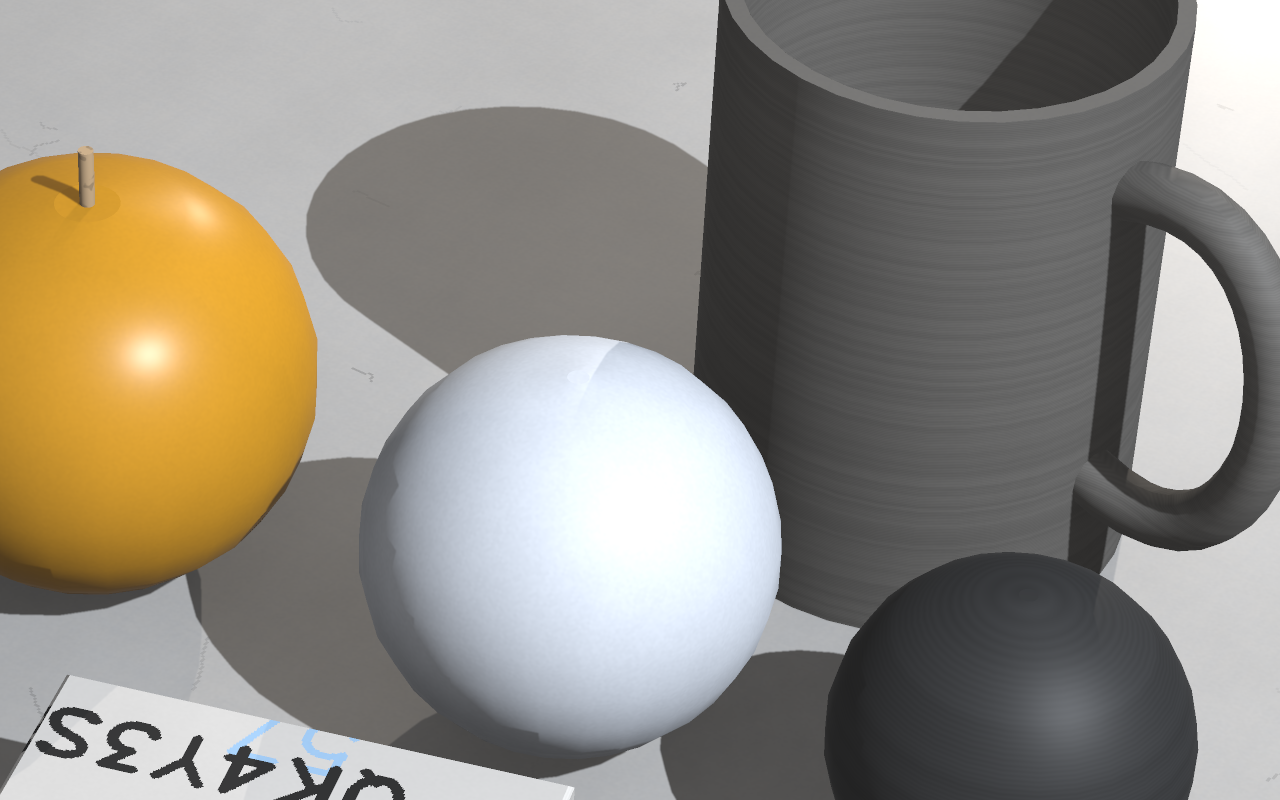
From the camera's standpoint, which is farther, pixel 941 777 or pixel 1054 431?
pixel 1054 431

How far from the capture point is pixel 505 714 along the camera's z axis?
2.283 ft

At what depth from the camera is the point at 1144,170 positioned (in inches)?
27.88

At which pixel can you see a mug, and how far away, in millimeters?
[964,282], 710 millimeters

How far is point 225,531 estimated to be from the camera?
731 mm

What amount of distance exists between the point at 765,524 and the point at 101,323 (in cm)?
10.8

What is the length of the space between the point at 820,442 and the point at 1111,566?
0.065 metres

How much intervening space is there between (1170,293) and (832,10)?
109 millimetres

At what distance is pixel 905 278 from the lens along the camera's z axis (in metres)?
0.710

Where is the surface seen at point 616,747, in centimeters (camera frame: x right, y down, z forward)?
(-0.4, 5.4, 70.5)

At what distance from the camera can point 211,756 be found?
68.1 cm

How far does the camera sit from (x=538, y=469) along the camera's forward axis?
68.5 centimetres

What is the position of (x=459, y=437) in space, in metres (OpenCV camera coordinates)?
(-0.028, 0.006, 0.692)

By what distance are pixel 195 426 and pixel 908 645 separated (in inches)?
4.78

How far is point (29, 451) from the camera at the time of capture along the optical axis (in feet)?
2.330

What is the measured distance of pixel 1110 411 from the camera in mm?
743
